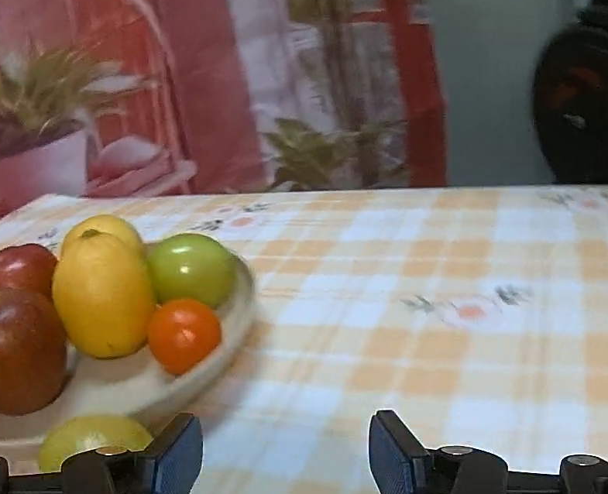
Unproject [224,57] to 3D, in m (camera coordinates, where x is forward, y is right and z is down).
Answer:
(0.818, -0.115, -0.281)

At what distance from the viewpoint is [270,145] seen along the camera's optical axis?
898 mm

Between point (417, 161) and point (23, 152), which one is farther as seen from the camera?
point (417, 161)

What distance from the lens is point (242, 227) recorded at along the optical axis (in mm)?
455

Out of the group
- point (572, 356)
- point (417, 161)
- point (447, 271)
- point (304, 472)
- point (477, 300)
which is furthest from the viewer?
point (417, 161)

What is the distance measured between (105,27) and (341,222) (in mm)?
495

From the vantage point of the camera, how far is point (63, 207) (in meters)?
0.618

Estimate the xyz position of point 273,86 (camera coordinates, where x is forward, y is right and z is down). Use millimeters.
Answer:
(873, -47, -250)

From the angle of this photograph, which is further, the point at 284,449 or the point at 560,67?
the point at 560,67

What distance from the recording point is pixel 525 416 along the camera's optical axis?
209 mm

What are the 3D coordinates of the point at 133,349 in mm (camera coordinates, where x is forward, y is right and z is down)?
(283, -87, 52)

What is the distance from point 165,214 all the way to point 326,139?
0.480m

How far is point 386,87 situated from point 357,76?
6.3 centimetres

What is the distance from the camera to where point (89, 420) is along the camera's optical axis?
189mm

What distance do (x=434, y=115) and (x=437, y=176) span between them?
0.120 m

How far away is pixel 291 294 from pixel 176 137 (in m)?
0.542

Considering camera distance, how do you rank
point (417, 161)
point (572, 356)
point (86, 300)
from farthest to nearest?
1. point (417, 161)
2. point (86, 300)
3. point (572, 356)

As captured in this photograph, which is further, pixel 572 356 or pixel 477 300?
pixel 477 300

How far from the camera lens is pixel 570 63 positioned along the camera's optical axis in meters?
1.223

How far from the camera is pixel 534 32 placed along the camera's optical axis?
4.711 ft

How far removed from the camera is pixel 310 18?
2.863 feet

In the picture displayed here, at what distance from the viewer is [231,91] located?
0.841 m

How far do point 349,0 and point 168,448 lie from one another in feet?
2.997
